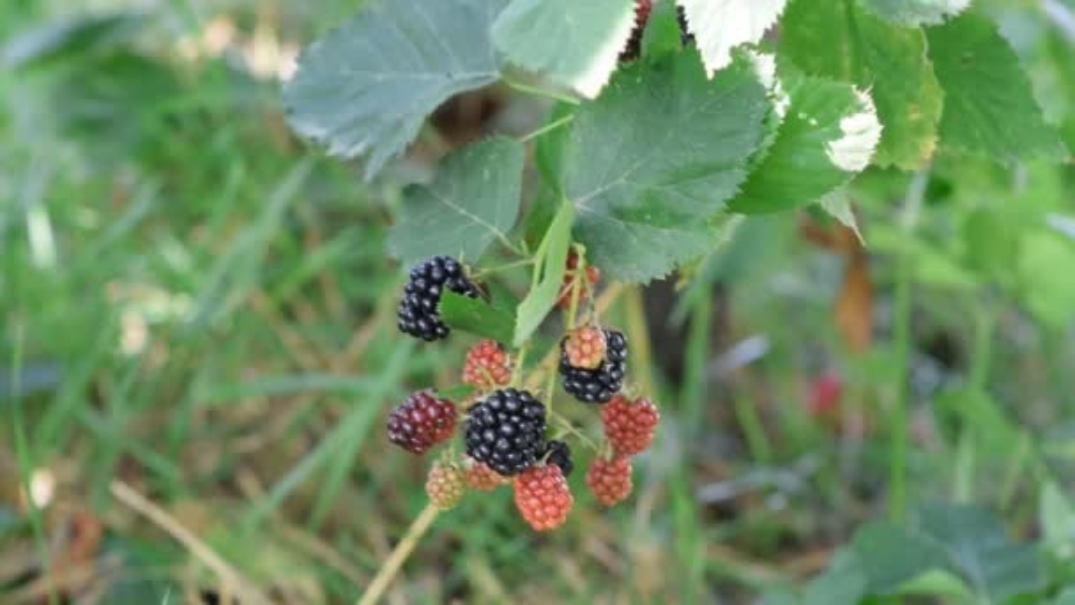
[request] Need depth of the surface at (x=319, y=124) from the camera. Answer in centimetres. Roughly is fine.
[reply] 55 cm
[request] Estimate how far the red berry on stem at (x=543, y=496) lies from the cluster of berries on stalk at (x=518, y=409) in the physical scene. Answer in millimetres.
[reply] 27 mm
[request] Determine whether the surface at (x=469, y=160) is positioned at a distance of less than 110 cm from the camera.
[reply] yes
